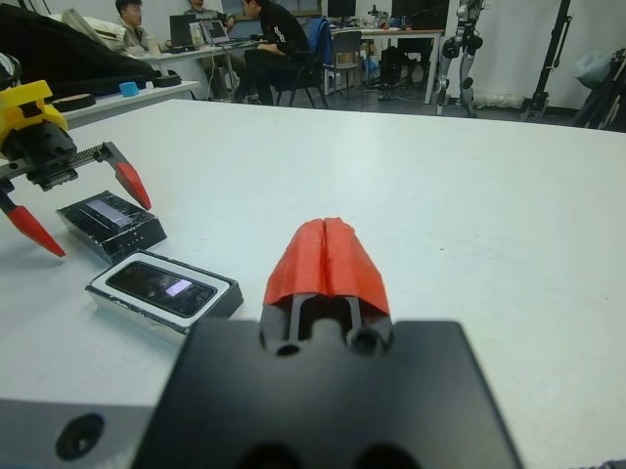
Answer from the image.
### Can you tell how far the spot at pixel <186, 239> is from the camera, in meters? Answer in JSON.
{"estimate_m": 0.299}

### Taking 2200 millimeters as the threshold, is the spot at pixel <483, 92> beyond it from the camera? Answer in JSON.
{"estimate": true}

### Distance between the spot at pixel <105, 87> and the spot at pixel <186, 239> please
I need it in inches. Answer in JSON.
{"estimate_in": 48.1}

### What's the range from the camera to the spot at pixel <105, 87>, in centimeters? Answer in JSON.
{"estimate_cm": 109.7}

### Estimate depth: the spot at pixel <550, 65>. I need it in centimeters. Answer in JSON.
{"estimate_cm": 219.9}

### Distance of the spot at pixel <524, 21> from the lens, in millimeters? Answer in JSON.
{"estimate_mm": 2417}

